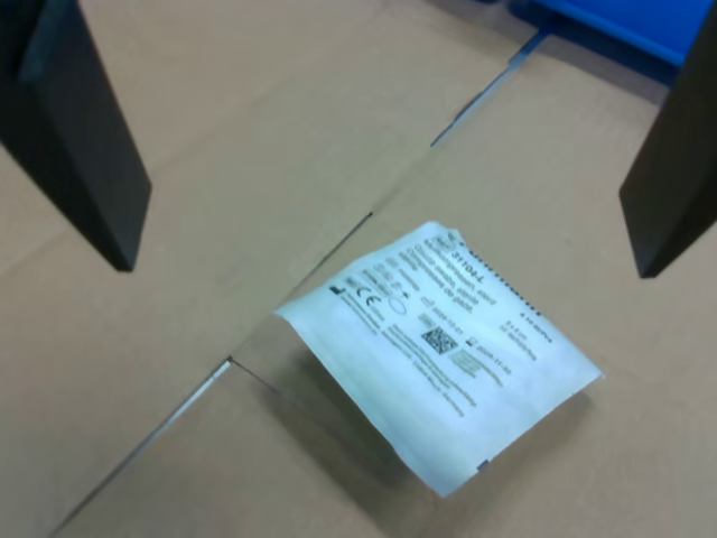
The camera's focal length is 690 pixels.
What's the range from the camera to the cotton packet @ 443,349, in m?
Estimated at 0.192 metres.
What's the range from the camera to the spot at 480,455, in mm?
Approximately 175 millimetres.
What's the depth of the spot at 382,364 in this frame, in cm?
It's about 18.3 centimetres away.
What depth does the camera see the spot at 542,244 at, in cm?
About 26.6 centimetres.
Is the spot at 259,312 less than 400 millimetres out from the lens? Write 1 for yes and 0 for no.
1
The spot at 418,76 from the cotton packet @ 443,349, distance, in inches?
Just about 6.7 inches.
